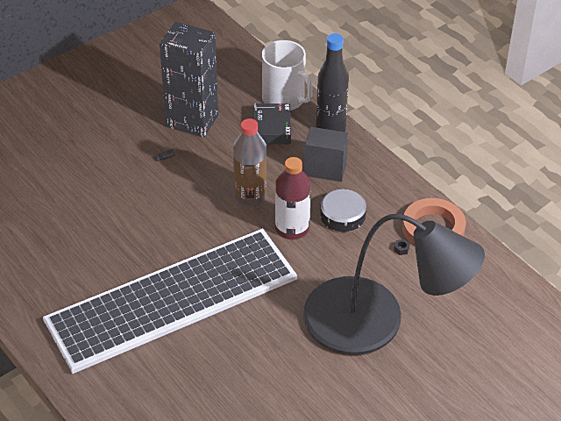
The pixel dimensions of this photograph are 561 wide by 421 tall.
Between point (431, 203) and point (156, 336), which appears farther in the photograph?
point (431, 203)

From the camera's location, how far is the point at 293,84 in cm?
259.7

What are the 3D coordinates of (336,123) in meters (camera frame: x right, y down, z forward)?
(0.109, -0.171, 2.559)

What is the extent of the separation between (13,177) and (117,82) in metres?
0.331

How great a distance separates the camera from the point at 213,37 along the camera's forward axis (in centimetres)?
247.4

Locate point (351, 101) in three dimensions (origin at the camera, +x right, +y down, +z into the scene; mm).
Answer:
(220, -336, 4010)

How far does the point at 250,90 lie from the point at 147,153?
271mm

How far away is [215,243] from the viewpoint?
7.859 feet

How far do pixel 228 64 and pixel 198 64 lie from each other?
0.296 metres

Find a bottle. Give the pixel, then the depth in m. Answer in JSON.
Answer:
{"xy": [250, 165], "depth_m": 2.383}

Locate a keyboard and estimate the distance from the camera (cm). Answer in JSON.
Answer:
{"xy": [167, 300], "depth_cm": 228.0}

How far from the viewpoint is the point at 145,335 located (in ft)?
7.319

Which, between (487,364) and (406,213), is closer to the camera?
(487,364)

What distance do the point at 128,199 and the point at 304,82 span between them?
0.445 meters

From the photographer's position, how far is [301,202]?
2335 mm

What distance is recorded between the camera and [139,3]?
9.254 ft

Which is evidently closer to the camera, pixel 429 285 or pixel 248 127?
pixel 429 285

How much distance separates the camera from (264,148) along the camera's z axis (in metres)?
2.381

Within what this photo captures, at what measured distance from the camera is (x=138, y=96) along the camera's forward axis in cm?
267.0
